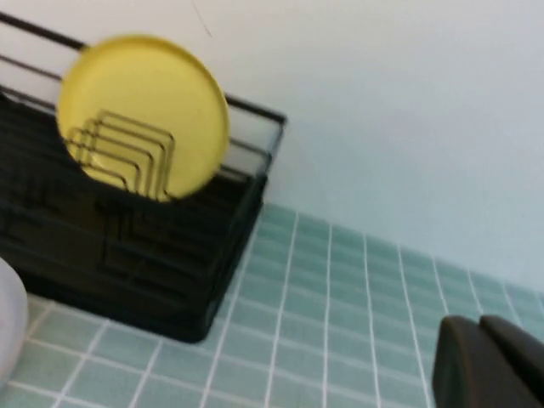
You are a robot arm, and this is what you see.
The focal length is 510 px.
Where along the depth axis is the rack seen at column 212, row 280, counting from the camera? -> 42.1 cm
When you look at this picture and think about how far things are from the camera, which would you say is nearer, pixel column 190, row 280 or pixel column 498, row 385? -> pixel column 498, row 385
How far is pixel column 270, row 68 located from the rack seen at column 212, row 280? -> 26.8 cm
